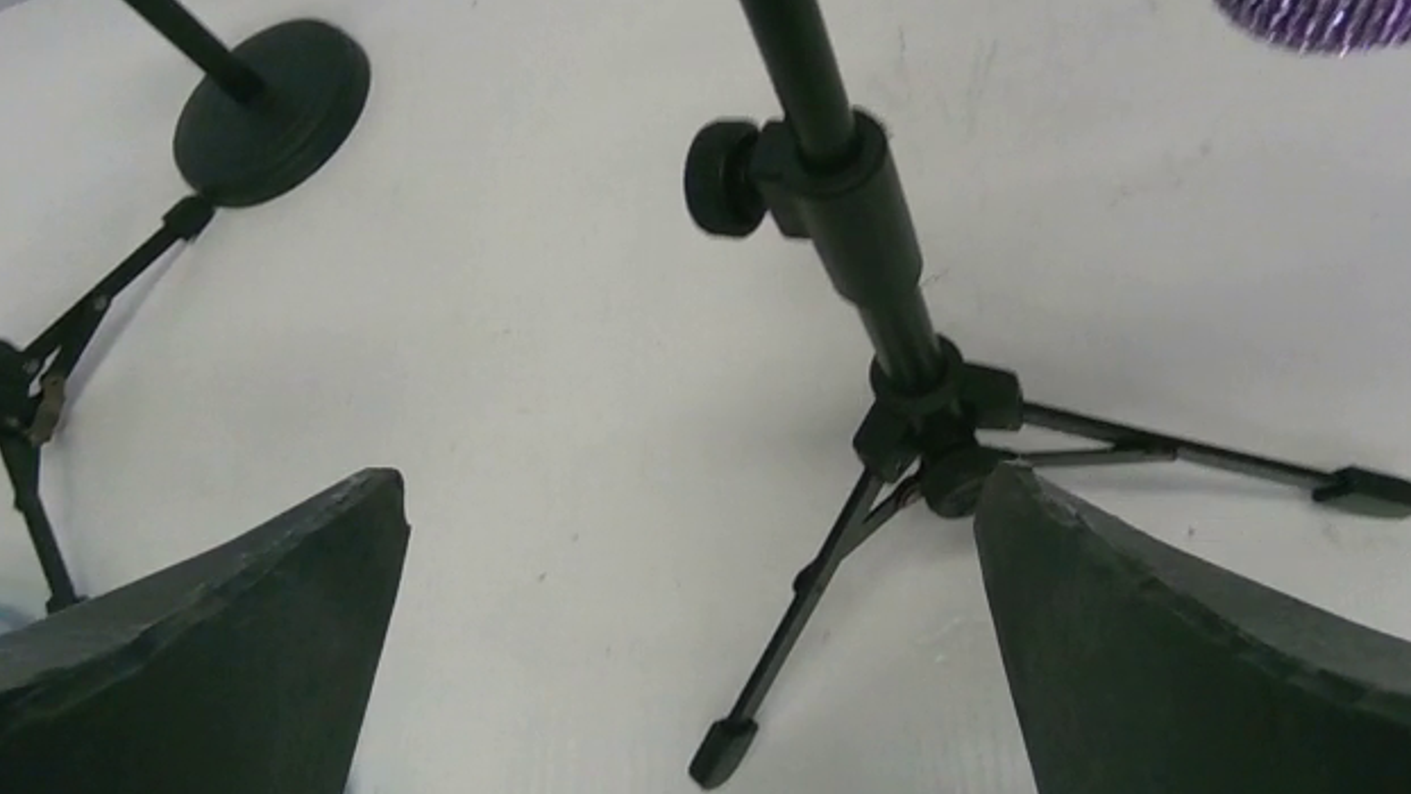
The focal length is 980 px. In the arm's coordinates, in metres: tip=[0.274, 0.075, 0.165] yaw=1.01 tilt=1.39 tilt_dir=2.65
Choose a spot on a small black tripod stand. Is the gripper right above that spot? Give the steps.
Small black tripod stand: pixel (1, 386)
Going straight down, the gripper lands at: (893, 672)
Gap right in the picture ≈ -0.360 m
Gap up in the picture ≈ 0.135 m
Picture right, in the arm's axes = (cos(yaw), sin(yaw)) = (cos(1.01), sin(1.01)) = (0.532, 0.847)
Picture up, in the arm's axes = (-sin(yaw), cos(yaw)) = (-0.847, 0.532)
Move = gap right × picture right + gap up × picture up = -0.360 × (0.532, 0.847) + 0.135 × (-0.847, 0.532) = (-0.306, -0.233) m
New position = tip + move = (0.274, 0.075) + (-0.306, -0.233) = (-0.032, -0.158) m
Distance to move = √((-0.306)² + (-0.233)²) = 0.385 m
Lined up (within 0.02 m)? 0.385 ≥ 0.02, so no
